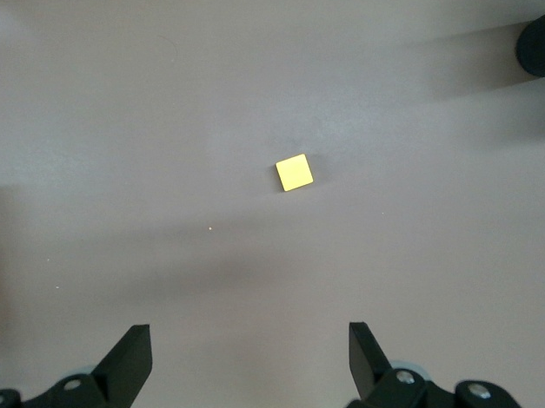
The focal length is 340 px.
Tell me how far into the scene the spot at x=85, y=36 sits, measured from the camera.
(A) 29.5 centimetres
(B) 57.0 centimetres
(B) 57.0 centimetres
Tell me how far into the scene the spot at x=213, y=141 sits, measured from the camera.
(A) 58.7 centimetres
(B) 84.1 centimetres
(A) 58.7 centimetres
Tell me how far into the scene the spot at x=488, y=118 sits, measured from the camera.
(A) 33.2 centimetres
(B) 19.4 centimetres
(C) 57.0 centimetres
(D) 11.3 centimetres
(C) 57.0 centimetres
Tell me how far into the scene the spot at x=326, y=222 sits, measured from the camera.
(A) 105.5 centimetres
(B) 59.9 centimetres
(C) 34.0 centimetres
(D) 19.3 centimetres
(B) 59.9 centimetres
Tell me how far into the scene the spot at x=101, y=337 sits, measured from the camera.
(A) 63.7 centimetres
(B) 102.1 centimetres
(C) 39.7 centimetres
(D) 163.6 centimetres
(A) 63.7 centimetres
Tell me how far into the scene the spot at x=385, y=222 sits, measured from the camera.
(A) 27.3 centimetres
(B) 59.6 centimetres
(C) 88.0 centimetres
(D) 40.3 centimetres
(B) 59.6 centimetres
